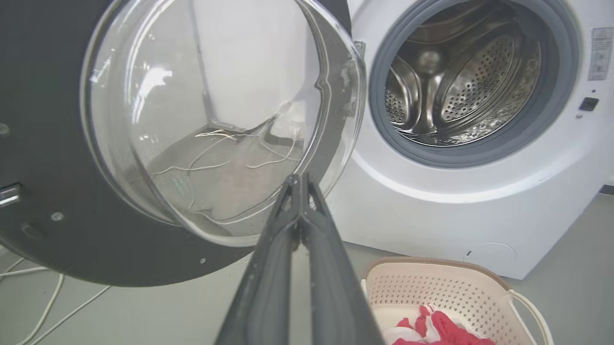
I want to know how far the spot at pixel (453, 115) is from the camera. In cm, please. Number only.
79.9
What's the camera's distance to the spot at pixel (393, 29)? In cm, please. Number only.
41.5
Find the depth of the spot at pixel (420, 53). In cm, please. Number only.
73.8
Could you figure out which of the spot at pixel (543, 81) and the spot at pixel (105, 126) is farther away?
spot at pixel (543, 81)
